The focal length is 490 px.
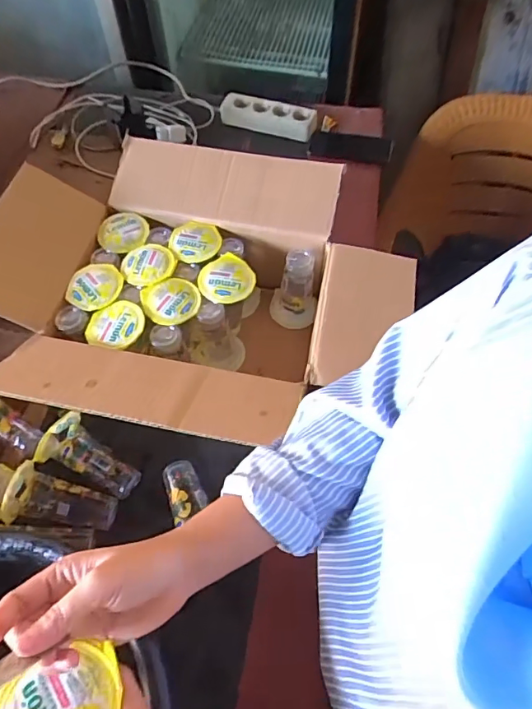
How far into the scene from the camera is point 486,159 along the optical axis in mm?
1192

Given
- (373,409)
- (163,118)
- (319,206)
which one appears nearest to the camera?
(373,409)

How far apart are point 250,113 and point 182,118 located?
15.1 centimetres

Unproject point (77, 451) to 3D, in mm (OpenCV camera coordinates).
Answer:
(-243, 125, 634)

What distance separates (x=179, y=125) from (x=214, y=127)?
0.079 metres

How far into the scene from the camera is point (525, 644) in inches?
7.70

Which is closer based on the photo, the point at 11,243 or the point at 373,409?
the point at 373,409

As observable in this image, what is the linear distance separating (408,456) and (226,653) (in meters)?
0.368

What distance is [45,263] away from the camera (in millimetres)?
672

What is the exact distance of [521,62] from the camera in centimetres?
140.1

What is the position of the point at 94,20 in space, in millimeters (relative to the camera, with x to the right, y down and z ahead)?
(-382, -745, 1092)

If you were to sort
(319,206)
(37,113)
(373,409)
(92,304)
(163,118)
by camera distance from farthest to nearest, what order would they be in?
1. (37,113)
2. (163,118)
3. (319,206)
4. (92,304)
5. (373,409)

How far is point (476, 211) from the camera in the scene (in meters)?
1.234

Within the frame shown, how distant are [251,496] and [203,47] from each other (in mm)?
1334

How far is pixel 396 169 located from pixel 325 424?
2.982 feet

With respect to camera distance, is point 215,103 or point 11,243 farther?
point 215,103

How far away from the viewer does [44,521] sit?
1.947 feet

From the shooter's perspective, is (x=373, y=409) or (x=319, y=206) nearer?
(x=373, y=409)

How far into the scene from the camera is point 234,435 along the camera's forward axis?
48.1cm

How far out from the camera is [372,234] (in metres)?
1.184

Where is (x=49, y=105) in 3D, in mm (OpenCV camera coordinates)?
(-517, -594, 1170)

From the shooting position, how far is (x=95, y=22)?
1.098 meters

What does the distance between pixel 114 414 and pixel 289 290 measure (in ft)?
1.092
